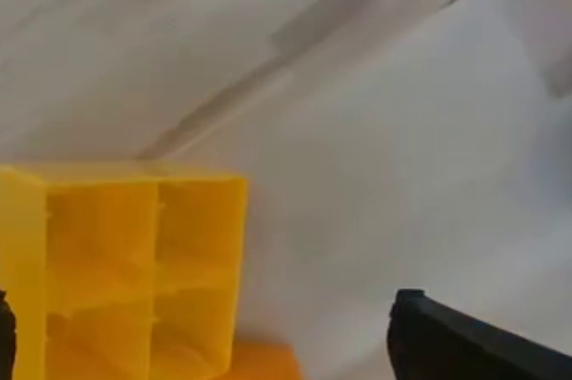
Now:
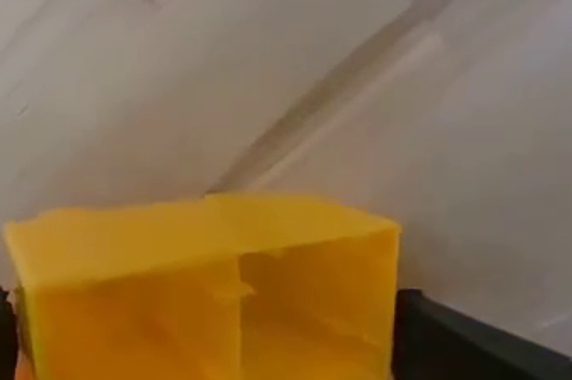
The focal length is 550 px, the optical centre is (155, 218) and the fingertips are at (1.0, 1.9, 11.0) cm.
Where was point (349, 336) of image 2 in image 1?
[214, 249]
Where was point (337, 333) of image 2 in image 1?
[206, 248]
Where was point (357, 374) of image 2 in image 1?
[220, 272]
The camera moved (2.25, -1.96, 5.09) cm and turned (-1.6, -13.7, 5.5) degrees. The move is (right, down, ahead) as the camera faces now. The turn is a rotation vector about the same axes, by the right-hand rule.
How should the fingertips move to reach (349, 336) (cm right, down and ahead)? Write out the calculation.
Same point in image 1: (214, 249)
Lens distortion: small
Without the rotation = (214, 249) rotated by (1.6, 13.7, -5.5) degrees = (355, 222)
Disparity in y = 222 − 336 = -114 px
Pixels from centre = 222 − 218 = 4 px
Depth = (focal length × move down − pixels from centre × move ahead) ÷ disparity = (550 × (-1.96) − 4 × 5.09) ÷ (-114) = (-1078 − 20.36) ÷ (-114) = -1098.36 ÷ (-114) = 9.6 cm
Right of the camera = (x − centre x) × depth ÷ focal length = (349 − 155) × 9.6 ÷ 550 = 3.4 cm
Down from the camera = (y − centre y) × depth ÷ focal length = (336 − 218) × 9.6 ÷ 550 = 2.1 cm
From the fingertips = (right, down, depth) − fingertips = (3.4, 2.1, 9.6) − (1.0, 1.9, 11.0) = (2.4, 0.2, -1.4) cm
Would closing now pinch that exact spot? maybe
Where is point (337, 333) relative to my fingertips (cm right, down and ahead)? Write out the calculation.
Same point in image 1: (206, 248)
Lens distortion: small
Without the rotation = (206, 248) rotated by (1.6, 13.7, -5.5) degrees = (346, 222)
Disparity in y = 222 − 333 = -111 px
Pixels from centre = 222 − 218 = 4 px
Depth = (focal length × move down − pixels from centre × move ahead) ÷ disparity = (550 × (-1.96) − 4 × 5.09) ÷ (-111) = (-1078 − 20.36) ÷ (-111) = -1098.36 ÷ (-111) = 9.9 cm
Right of the camera = (x − centre x) × depth ÷ focal length = (337 − 155) × 9.9 ÷ 550 = 3.3 cm
Down from the camera = (y − centre y) × depth ÷ focal length = (333 − 218) × 9.9 ÷ 550 = 2.1 cm
From the fingertips = (right, down, depth) − fingertips = (3.3, 2.1, 9.9) − (1.0, 1.9, 11.0) = (2.3, 0.2, -1.1) cm
Would closing now pinch that exact spot? maybe
